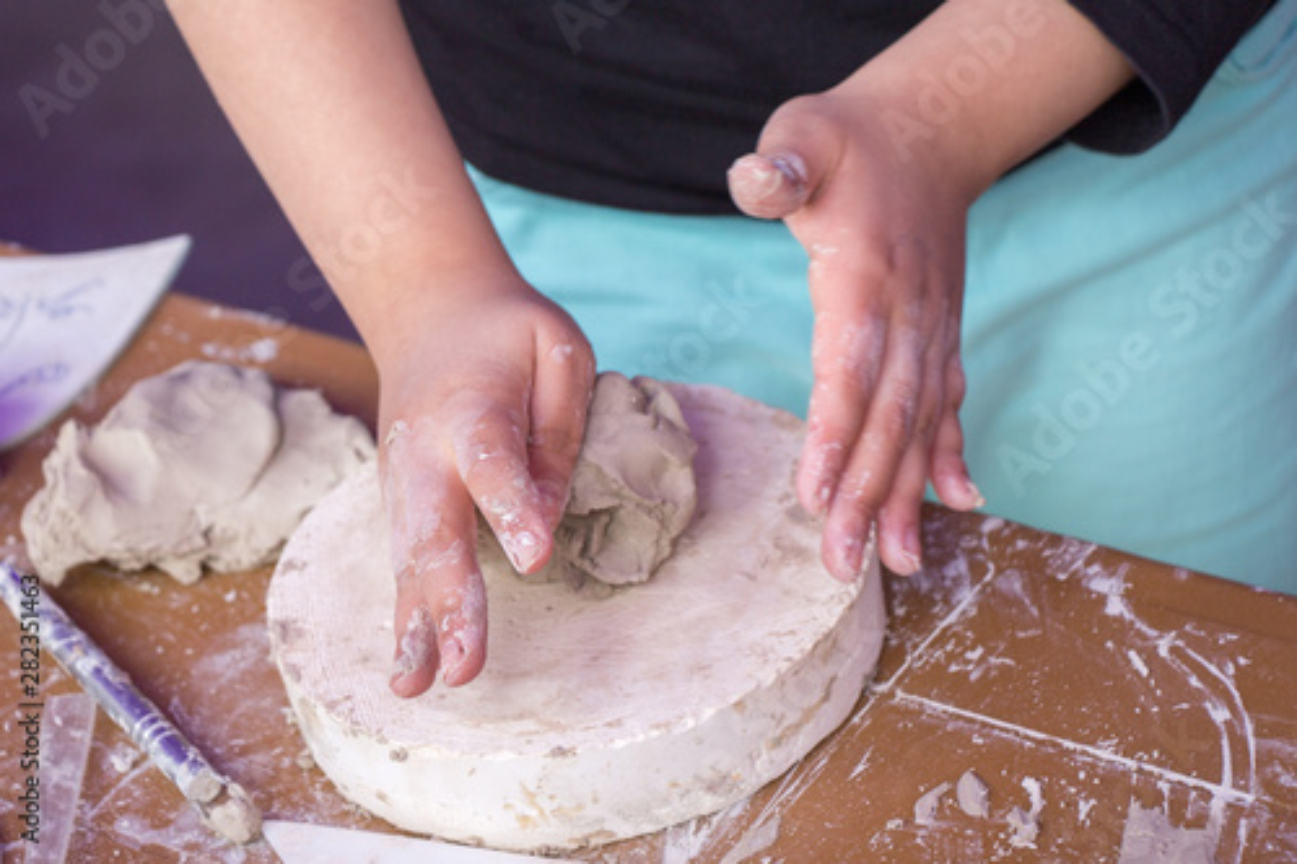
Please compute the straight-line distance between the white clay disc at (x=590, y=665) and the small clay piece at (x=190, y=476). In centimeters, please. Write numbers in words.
Twenty centimetres
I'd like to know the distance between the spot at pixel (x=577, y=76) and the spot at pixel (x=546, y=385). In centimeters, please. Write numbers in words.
Nineteen centimetres
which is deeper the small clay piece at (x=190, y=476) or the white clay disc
The small clay piece
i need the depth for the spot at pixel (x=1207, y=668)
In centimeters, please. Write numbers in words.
Seventy-four centimetres
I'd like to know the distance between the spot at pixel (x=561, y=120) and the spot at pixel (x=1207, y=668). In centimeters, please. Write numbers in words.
Thirty-five centimetres
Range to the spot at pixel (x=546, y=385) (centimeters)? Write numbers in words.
Seventy-three centimetres
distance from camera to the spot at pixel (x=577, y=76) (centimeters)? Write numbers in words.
Eighty-seven centimetres
